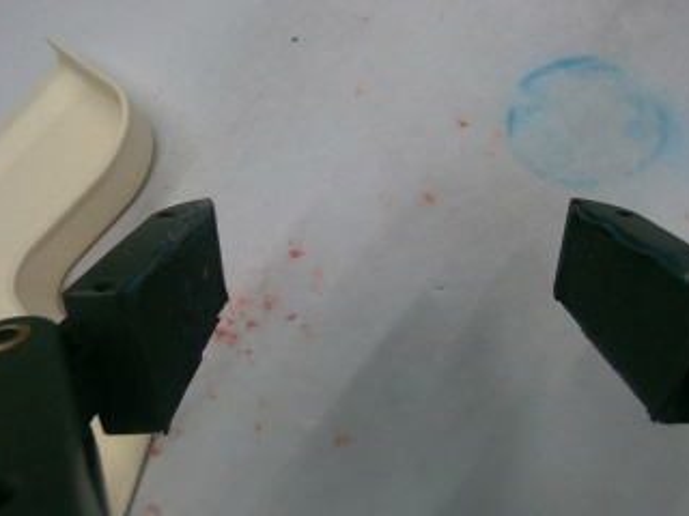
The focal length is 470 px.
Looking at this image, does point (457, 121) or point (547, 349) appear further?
point (457, 121)

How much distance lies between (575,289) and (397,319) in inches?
2.08

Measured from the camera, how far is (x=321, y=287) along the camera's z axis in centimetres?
14.3

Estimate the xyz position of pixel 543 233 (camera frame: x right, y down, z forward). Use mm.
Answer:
(56, -7, 129)

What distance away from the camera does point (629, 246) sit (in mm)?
76

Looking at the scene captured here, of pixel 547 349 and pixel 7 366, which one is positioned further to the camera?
pixel 547 349

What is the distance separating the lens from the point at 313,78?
0.589ft

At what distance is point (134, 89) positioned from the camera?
20.9cm

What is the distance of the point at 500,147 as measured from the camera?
14.4 cm

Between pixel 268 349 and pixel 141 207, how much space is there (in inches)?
3.15

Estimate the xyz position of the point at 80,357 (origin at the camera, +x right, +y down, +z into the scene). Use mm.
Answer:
(-40, 15, 72)

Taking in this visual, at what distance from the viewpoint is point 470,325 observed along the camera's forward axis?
125 millimetres

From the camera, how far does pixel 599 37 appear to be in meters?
0.149

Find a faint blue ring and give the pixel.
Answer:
(588, 121)

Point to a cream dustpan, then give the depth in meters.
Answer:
(29, 194), 0.197 meters

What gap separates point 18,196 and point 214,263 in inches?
5.70

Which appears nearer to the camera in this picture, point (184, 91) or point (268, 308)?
point (268, 308)

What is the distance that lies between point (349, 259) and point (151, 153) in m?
0.095

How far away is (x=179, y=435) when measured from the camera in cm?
13.7
